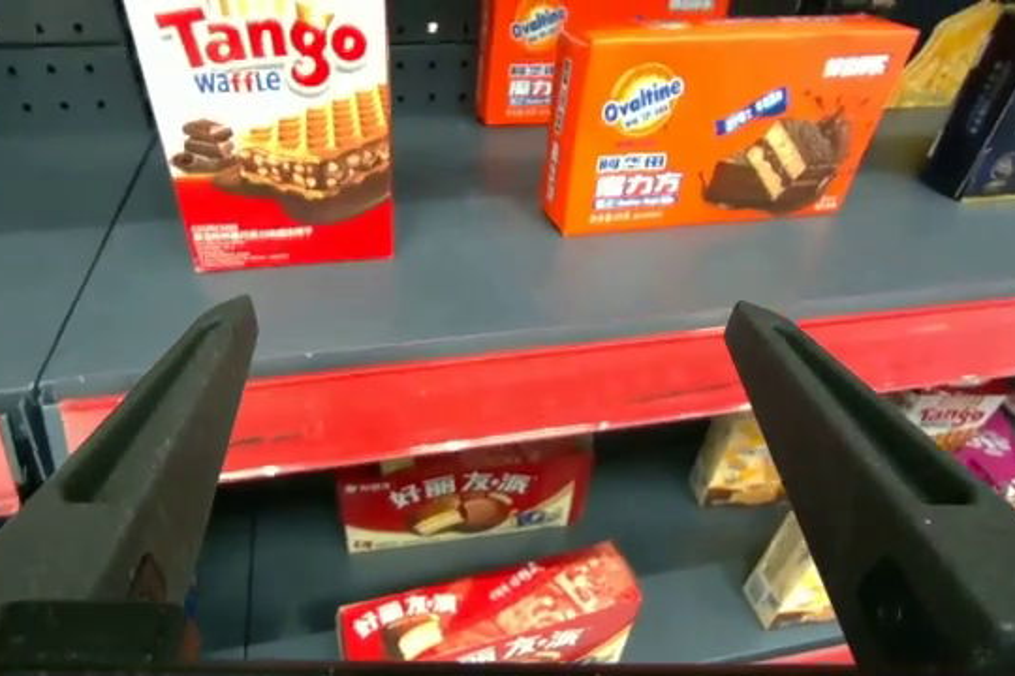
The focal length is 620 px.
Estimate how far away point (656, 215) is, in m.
0.331
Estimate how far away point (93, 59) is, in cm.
45.6
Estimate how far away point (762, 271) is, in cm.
29.9
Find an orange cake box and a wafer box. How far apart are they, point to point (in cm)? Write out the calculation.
Orange cake box: pixel (715, 121), depth: about 30.4 cm
Wafer box: pixel (264, 68), depth: about 24.7 cm
Gap across the image: about 20.7 cm
Depth gap = 30.4 - 24.7 = 5.7 cm
Total distance = sqrt(gap across the image^2 + depth gap^2) = sqrt(20.7^2 + 5.7^2) = 21.5 cm
